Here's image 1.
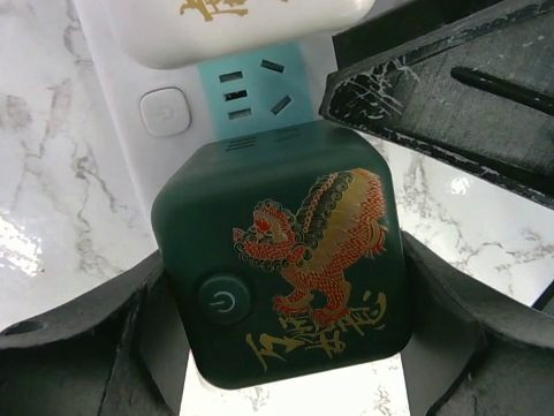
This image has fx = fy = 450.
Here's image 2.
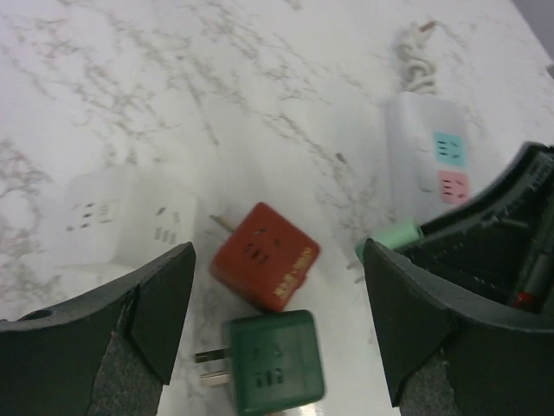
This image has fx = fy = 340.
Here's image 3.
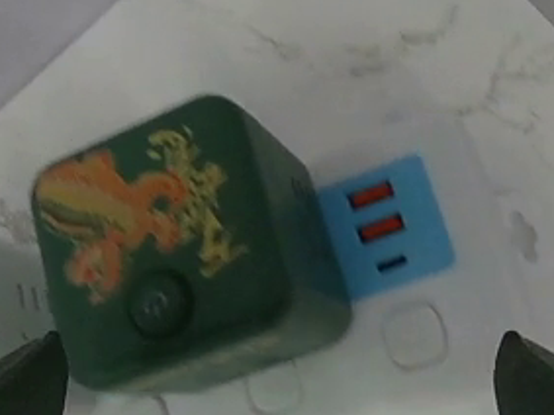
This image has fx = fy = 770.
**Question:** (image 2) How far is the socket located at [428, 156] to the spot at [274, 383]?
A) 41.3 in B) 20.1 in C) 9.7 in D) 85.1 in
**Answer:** C

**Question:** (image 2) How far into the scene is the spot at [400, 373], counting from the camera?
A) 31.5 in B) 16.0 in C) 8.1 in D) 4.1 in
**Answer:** D

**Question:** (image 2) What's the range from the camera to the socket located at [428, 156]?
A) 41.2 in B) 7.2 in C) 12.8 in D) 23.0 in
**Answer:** C

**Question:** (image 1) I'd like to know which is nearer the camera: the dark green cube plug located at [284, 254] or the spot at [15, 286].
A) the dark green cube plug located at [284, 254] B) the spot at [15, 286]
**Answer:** A

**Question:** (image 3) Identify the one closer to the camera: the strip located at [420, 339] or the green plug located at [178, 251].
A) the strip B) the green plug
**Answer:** B

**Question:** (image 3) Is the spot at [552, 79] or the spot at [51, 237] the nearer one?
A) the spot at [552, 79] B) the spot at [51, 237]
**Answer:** B

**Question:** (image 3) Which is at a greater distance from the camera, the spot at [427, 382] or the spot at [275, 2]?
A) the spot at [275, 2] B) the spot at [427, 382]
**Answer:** A

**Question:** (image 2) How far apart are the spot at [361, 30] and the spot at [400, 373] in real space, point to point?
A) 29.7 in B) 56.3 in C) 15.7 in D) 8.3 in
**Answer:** C

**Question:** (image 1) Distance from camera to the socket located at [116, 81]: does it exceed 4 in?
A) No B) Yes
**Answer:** B

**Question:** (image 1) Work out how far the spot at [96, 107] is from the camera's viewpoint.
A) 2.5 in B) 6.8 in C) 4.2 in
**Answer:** B

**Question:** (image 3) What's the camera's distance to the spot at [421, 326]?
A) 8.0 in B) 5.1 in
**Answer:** A

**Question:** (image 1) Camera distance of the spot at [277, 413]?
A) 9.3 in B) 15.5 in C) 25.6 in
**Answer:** A

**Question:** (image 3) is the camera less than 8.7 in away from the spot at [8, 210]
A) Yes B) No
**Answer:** B

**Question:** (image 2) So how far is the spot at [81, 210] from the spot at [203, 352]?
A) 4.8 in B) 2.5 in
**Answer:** A

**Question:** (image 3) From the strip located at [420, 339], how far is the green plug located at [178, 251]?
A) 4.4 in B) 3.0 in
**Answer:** B

